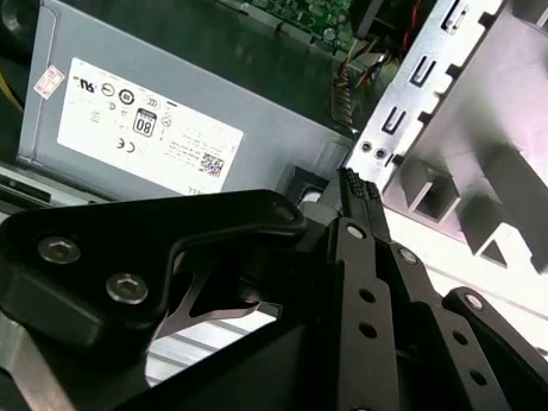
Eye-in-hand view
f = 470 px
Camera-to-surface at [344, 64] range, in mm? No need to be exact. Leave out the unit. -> 282
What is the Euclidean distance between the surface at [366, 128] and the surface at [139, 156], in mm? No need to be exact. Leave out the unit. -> 106
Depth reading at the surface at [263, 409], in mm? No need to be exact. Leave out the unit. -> 67
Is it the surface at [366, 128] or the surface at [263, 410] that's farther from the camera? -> surface at [366, 128]
